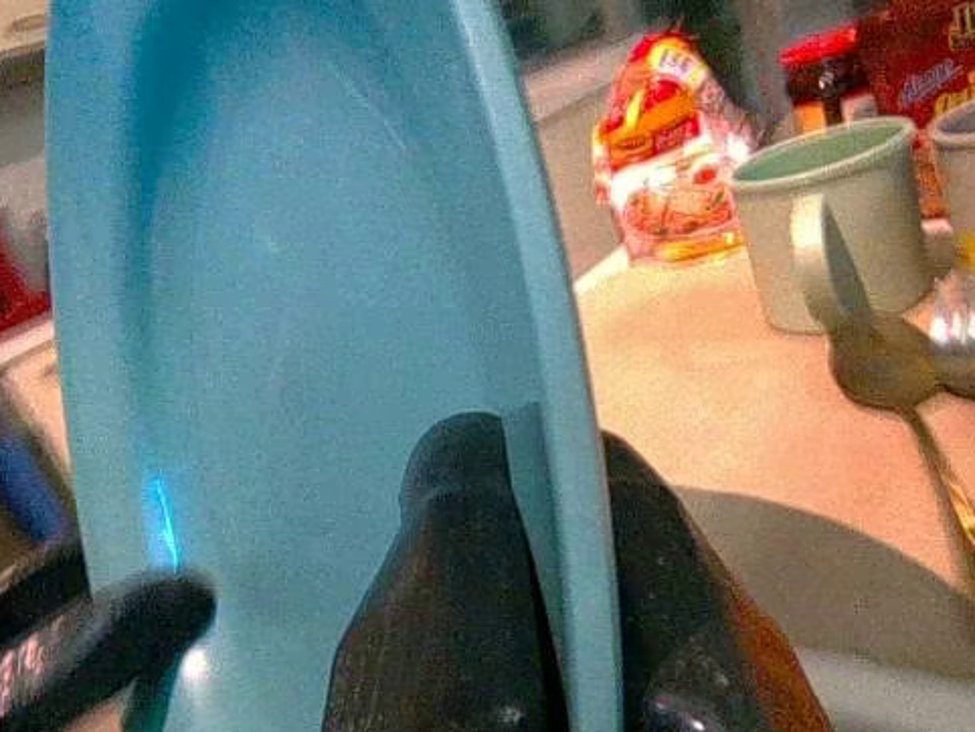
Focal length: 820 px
Let's figure out how wide the bagged snack at (670, 140) is. [mm] Digits only.
106

how long the bagged snack at (670, 140) in real life
[mm] Digits only.
156

